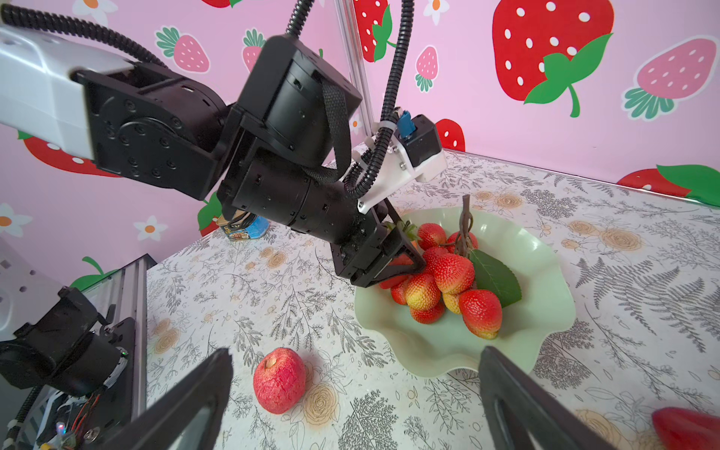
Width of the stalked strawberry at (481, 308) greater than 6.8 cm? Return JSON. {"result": false}
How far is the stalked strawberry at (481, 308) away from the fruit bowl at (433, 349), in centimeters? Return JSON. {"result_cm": 8.3}
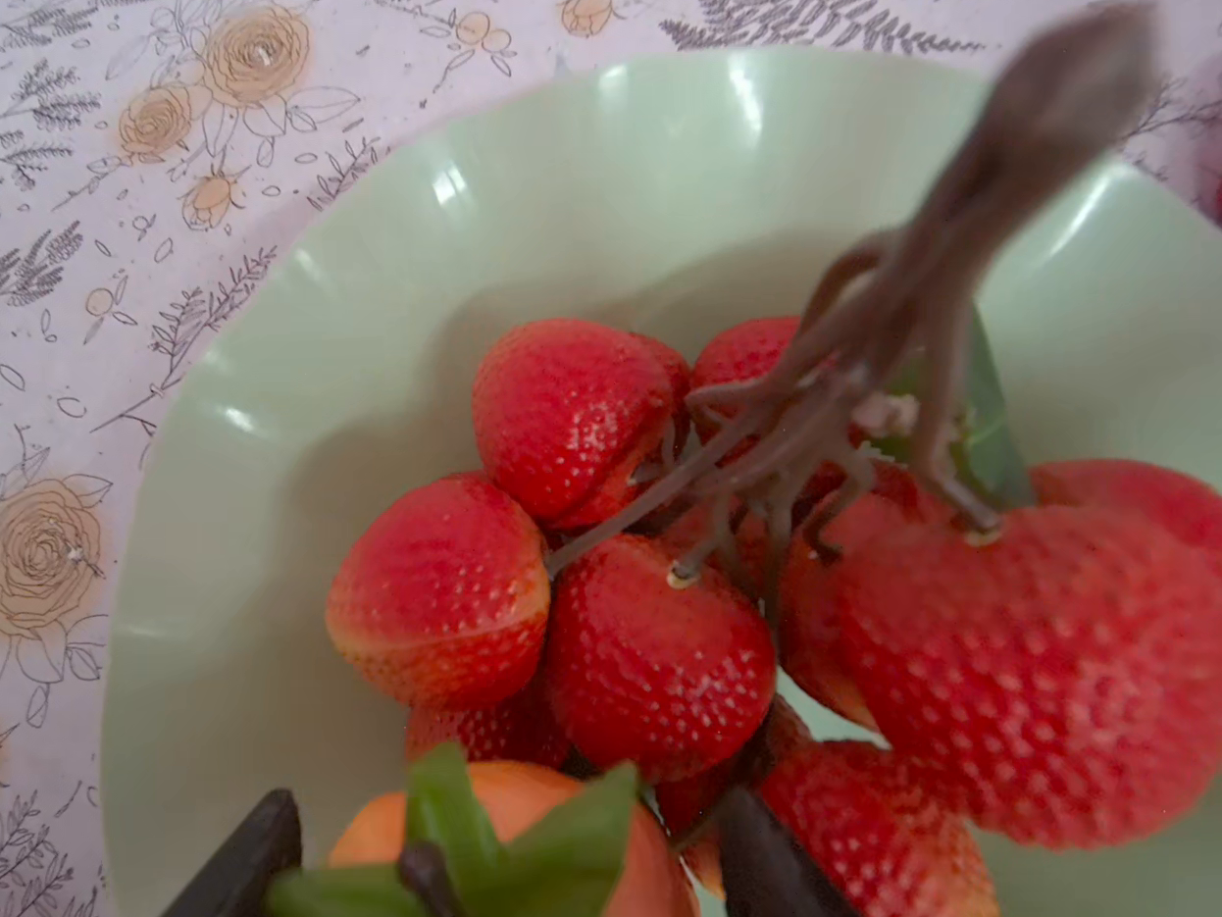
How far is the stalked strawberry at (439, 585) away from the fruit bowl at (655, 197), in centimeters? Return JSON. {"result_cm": 10.3}
